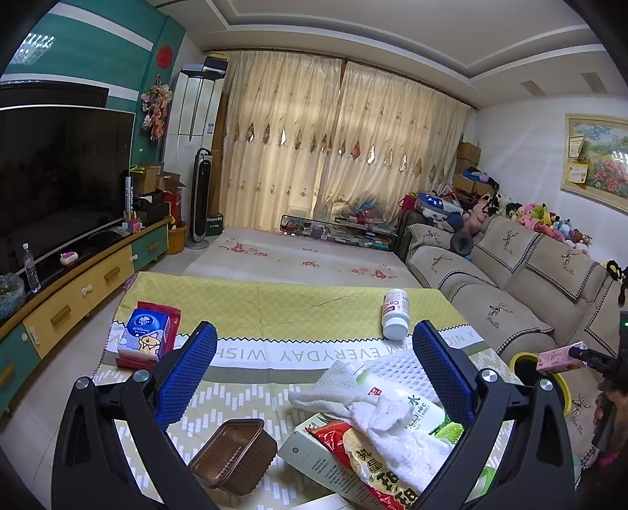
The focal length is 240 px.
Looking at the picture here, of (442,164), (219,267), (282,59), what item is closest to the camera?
(219,267)

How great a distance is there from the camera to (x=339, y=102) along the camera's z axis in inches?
91.69

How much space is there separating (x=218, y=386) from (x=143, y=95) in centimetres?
239.7

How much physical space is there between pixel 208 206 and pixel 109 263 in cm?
139.2

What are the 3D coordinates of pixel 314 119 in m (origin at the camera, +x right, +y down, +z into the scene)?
(0.035, -1.587, 2.425)

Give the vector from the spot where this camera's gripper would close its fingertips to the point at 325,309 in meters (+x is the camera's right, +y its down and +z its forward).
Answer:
(0.022, 0.046, 0.252)

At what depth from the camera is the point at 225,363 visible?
0.253 m

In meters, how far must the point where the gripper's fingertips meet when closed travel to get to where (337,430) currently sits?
0.084

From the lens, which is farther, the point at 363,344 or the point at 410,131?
the point at 410,131

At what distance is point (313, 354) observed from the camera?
0.977 feet

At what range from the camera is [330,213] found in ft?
9.348

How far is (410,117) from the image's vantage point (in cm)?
234.2

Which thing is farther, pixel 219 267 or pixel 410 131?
pixel 410 131

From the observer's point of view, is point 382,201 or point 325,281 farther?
point 382,201

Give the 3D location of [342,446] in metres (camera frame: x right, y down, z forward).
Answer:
(0.020, 0.119, 0.118)

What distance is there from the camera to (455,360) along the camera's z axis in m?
0.073

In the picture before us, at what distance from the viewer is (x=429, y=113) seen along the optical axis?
2.291m

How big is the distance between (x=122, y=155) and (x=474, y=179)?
10.827ft

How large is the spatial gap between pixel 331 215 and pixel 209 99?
1.909 m

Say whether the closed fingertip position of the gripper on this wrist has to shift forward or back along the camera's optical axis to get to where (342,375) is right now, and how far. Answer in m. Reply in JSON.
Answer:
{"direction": "forward", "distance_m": 0.080}

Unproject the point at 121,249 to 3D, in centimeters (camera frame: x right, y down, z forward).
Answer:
(-124.2, -6.4, 121.8)

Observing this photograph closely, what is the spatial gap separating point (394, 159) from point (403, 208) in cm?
59.7

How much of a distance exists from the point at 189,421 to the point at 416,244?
223.6cm

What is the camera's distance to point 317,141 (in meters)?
2.544

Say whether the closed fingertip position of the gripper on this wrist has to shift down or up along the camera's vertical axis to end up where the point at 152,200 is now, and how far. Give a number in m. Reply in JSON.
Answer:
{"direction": "up", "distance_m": 0.503}

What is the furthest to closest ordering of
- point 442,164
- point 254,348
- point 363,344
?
point 442,164, point 363,344, point 254,348

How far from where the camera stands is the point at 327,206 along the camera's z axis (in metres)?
2.862
